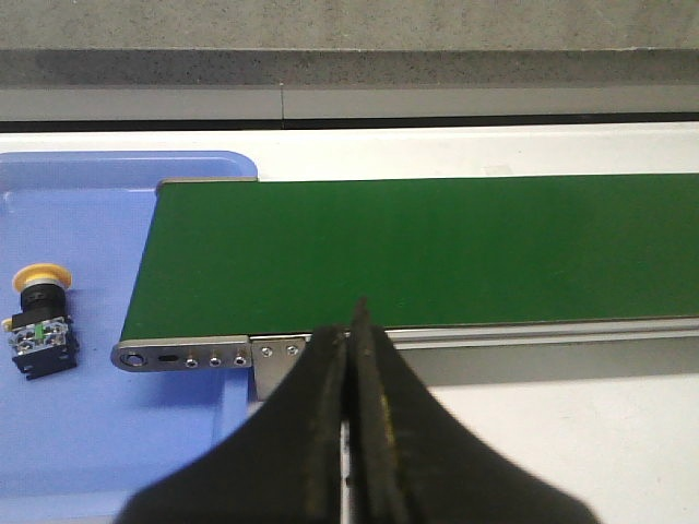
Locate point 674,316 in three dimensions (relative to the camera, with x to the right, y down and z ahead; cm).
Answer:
(21.2, 5.1, 35.3)

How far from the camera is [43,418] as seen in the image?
1.159ft

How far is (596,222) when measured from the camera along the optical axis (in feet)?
1.37

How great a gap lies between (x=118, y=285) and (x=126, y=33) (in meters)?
0.27

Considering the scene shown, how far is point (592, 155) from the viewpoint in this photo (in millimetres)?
586

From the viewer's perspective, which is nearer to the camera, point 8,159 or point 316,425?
point 316,425

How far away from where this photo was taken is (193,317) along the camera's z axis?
335 millimetres

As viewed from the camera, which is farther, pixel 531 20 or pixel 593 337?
pixel 531 20

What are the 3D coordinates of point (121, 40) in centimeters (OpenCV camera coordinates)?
(-22.6, -19.4, 53.3)

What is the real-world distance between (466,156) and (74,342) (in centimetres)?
41.1

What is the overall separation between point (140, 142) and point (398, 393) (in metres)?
0.56

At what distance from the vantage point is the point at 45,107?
0.57 meters

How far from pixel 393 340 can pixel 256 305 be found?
9.1cm

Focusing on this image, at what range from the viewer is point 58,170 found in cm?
49.9

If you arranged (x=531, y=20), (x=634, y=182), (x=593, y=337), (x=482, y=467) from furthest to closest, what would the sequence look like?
(x=531, y=20) > (x=634, y=182) > (x=593, y=337) > (x=482, y=467)

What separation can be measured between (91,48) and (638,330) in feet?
1.74

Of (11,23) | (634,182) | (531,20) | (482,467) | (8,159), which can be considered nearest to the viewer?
(482,467)

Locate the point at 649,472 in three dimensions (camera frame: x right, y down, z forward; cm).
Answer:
(19.2, 15.1, 34.7)

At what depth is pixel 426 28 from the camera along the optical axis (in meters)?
0.59

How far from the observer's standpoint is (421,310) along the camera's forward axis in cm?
34.8

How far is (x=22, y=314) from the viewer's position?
374 mm

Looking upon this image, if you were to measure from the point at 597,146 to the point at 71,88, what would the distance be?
564mm

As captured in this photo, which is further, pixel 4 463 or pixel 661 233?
pixel 661 233
